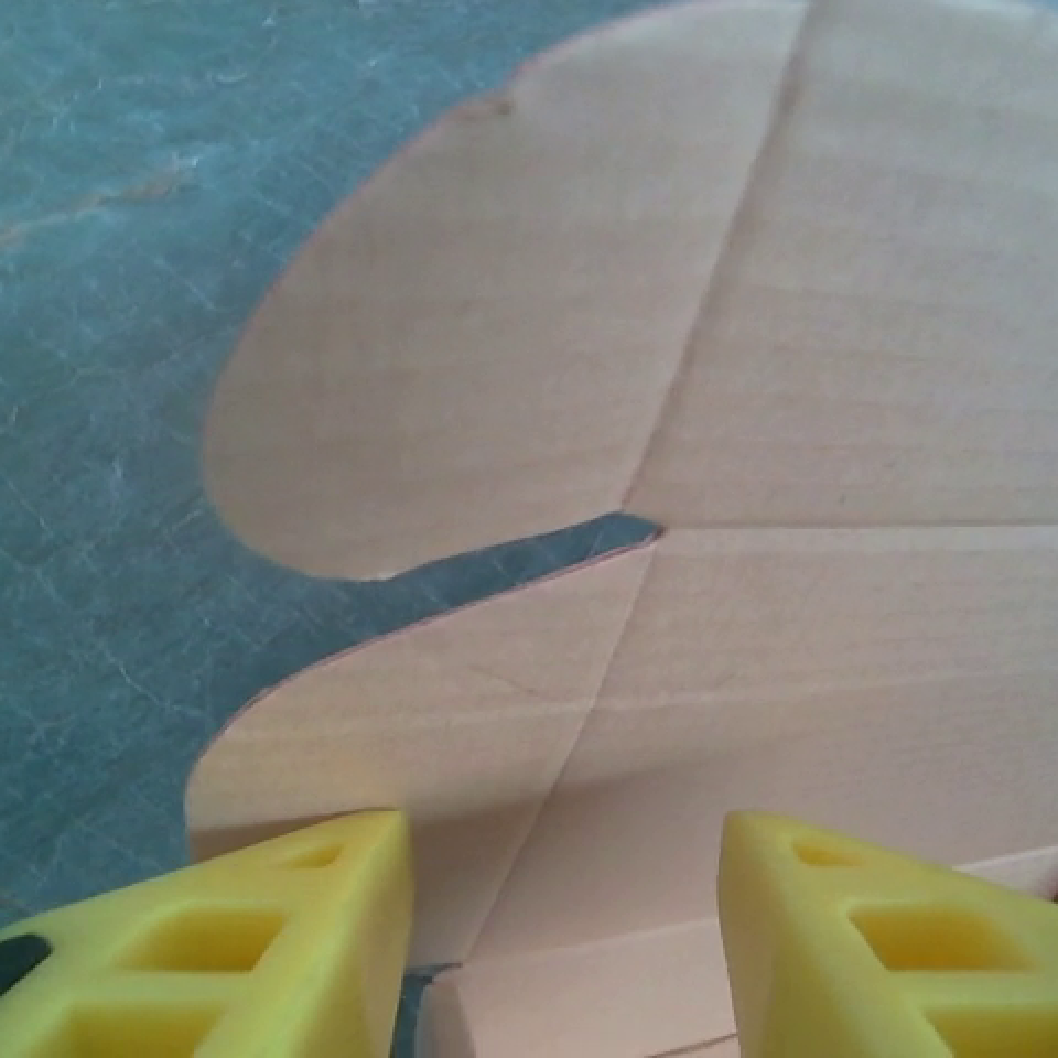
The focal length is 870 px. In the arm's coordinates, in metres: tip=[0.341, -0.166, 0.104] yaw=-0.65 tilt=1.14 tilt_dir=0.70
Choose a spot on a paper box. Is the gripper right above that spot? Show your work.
Paper box: at (869, 296)
Going straight down, the gripper lands at: (482, 905)
Gap right in the picture ≈ -0.001 m
Gap up in the picture ≈ 0.027 m
Picture right, in the arm's axes = (cos(yaw), sin(yaw)) = (cos(-0.65), sin(-0.65)) = (0.796, -0.605)
Picture up, in the arm's axes = (-sin(yaw), cos(yaw)) = (0.605, 0.796)
Move = gap right * picture right + gap up * picture up = -0.001 * (0.796, -0.605) + 0.027 * (0.605, 0.796) = (0.016, 0.022) m
Goal = tip + move = (0.341, -0.166) + (0.016, 0.022) = (0.357, -0.144) m
Distance to move = sqrt(0.016^2 + 0.022^2) = 0.027 m
Lined up (within 0.02 m)? 0.027 >= 0.02, so no
